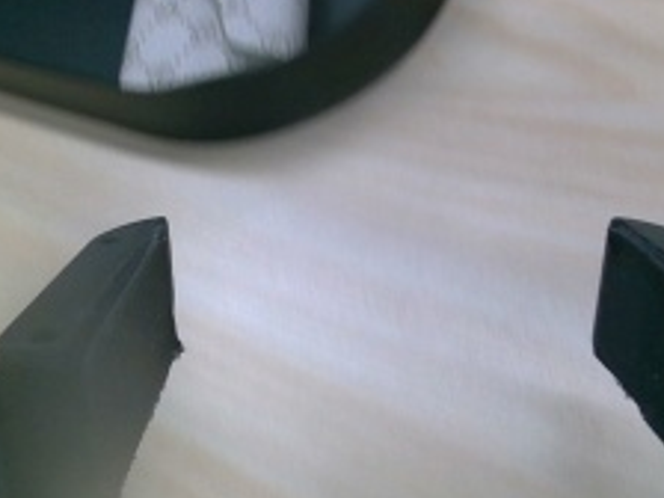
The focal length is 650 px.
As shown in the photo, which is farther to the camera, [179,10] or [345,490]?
[179,10]

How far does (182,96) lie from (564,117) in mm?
106

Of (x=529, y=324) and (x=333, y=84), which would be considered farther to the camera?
(x=333, y=84)

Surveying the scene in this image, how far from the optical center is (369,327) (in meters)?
0.166

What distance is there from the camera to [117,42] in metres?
0.234

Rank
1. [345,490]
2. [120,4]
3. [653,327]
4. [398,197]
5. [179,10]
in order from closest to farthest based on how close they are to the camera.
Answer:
[653,327], [345,490], [398,197], [179,10], [120,4]

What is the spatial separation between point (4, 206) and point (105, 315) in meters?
0.168

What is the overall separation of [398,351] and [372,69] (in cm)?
8.5

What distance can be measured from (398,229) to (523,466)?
0.216 feet

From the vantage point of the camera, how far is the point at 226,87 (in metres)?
0.176

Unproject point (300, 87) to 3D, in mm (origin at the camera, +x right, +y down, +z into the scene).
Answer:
(-9, -46, 183)

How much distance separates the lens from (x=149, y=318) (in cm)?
9.0

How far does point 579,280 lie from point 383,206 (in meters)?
0.054

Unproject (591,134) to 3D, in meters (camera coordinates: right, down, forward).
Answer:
(0.069, -0.030, 0.170)

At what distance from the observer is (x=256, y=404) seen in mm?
166

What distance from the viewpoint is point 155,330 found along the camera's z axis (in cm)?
9.3

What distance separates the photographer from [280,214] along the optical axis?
186 millimetres

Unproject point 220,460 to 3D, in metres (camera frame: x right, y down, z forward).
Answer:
(-0.028, 0.052, 0.162)

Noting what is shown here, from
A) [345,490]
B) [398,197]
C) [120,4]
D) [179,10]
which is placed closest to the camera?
[345,490]

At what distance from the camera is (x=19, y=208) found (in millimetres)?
215

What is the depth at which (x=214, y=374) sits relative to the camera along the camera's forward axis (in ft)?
0.564

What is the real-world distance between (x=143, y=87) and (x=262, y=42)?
0.136 ft
